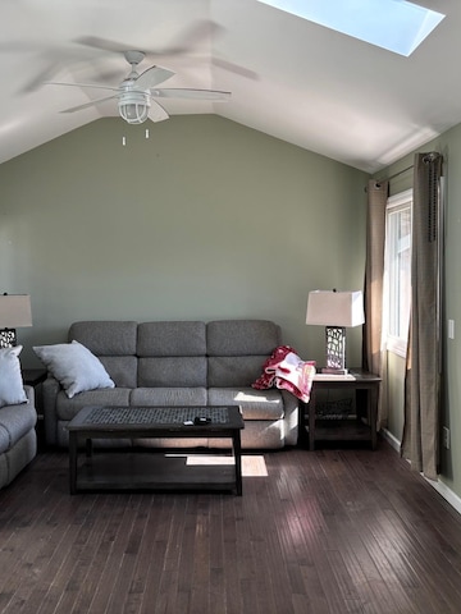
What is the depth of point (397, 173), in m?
4.695
